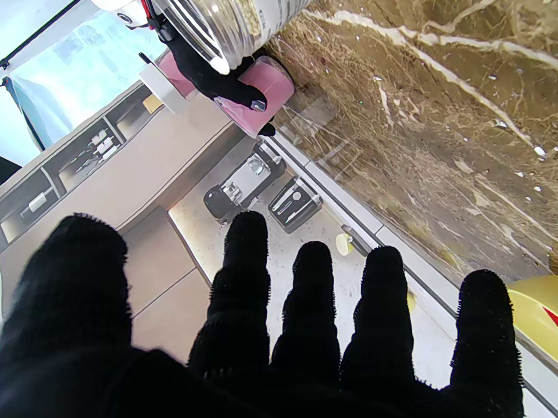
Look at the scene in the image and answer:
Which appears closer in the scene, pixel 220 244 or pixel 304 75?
pixel 304 75

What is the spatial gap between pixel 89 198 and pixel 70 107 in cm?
267.7

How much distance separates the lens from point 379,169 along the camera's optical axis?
359mm

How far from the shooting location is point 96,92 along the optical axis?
294.1 centimetres

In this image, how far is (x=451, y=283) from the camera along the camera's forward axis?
47.5 cm

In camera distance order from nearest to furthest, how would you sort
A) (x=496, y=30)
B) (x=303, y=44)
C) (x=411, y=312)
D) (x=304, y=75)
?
(x=496, y=30), (x=303, y=44), (x=304, y=75), (x=411, y=312)

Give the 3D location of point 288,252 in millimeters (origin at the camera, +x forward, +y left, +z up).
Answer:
(720, -23, -98)

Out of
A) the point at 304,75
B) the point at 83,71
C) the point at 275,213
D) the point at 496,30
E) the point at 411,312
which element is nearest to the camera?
the point at 496,30

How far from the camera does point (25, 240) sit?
3.186 ft

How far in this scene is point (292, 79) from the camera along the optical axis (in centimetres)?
36.8

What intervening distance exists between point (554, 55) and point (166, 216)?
0.847m

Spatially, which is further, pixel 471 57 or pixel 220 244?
pixel 220 244

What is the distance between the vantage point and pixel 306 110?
1.354ft

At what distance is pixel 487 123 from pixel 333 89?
15.4cm

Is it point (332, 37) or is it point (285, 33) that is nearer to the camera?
point (332, 37)

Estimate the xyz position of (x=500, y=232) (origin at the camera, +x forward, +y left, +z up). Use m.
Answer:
(0.248, -0.178, -0.019)

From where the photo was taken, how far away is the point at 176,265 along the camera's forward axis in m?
0.793

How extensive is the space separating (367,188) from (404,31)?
301 mm

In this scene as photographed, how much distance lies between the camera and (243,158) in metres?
0.859

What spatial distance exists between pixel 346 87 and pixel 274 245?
505 mm

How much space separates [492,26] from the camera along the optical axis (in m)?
0.131

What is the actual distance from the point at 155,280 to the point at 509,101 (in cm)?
80.1

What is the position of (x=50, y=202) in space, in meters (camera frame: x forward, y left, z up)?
(1.001, 0.708, 0.020)
